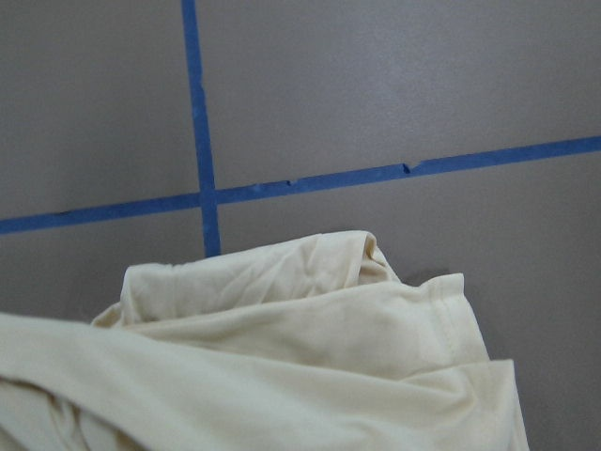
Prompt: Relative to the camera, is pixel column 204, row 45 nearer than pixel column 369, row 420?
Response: No

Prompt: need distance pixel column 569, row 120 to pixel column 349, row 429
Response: About 23.5 cm, straight-line.

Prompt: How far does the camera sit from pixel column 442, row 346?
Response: Close to 23.6 cm.

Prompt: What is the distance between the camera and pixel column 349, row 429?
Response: The depth is 24.0 cm.

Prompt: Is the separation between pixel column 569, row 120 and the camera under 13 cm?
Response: No

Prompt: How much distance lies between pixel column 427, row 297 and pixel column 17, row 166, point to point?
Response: About 27.7 cm.

